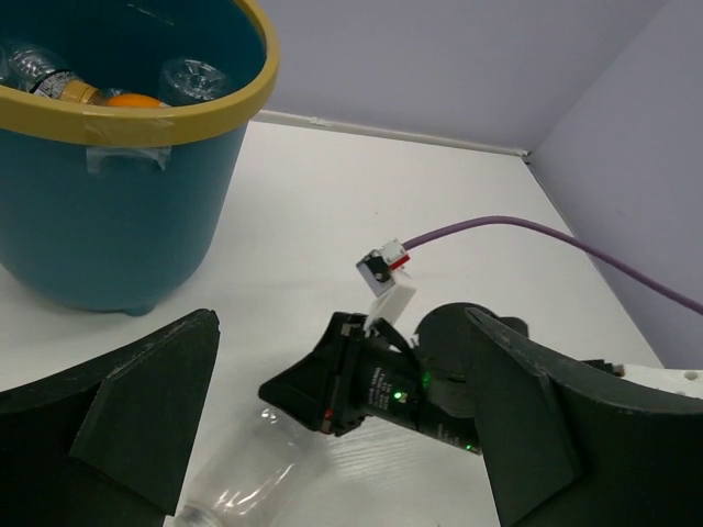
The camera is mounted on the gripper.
> Is point 571,74 out past 400 mm from the camera? Reply YES or NO.
YES
> please estimate depth for point 502,257
No need to be exact.
730 mm
> Distance from point 506,508 to point 303,347? No need to be exact.
402 mm
